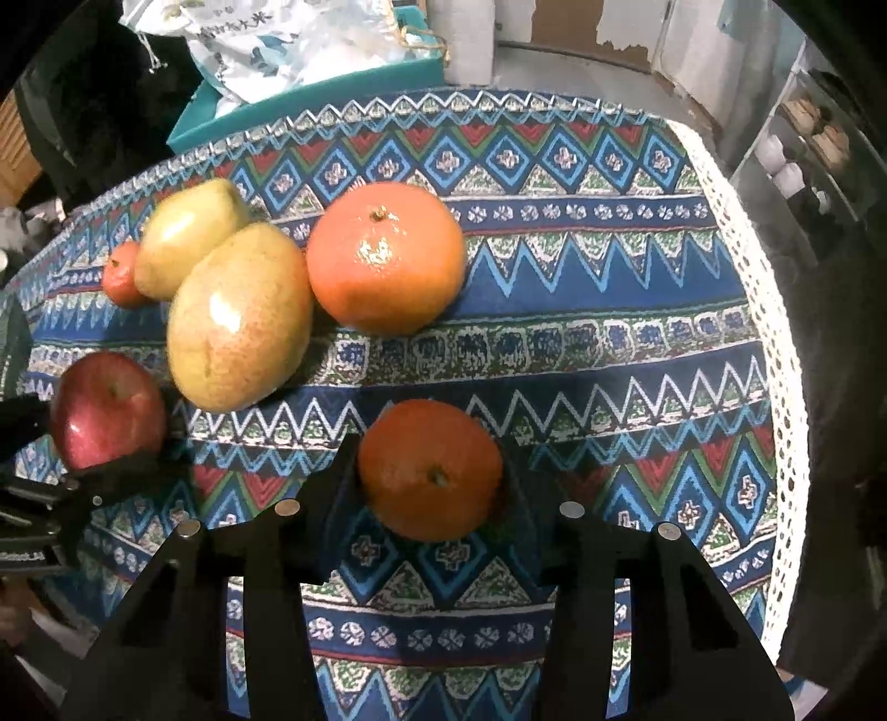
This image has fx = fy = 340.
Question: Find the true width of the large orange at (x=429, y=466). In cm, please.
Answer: 4.2

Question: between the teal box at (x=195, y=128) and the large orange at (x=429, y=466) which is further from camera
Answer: teal box

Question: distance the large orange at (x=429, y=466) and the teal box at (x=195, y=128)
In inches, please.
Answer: 17.5

